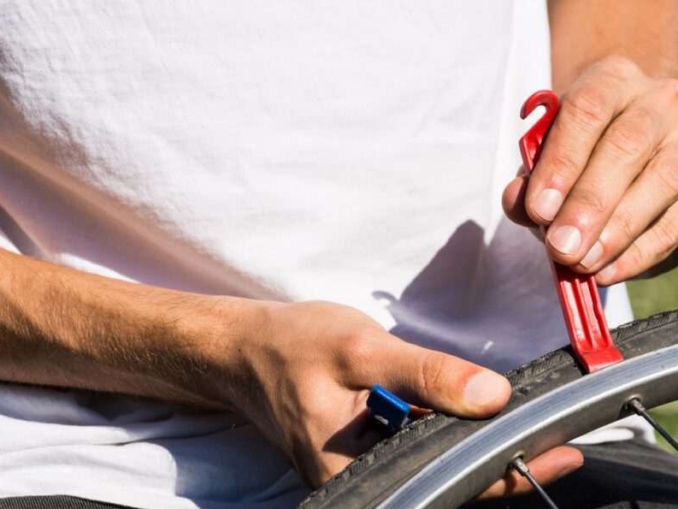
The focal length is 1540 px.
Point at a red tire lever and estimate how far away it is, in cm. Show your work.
Location: (566, 279)
Endpoints: (529, 97), (598, 368)
Apparent span = sqrt((598 - 529)^2 + (368 - 97)^2) = 280 px
Physical span ≈ 11.5 cm
Distance from the camera = focal length * physical span / apparent span = 1540 * 11.5 / 280 = 63.2 cm
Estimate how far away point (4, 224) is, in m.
0.725
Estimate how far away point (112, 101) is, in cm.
68.5
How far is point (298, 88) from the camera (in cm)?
70.3
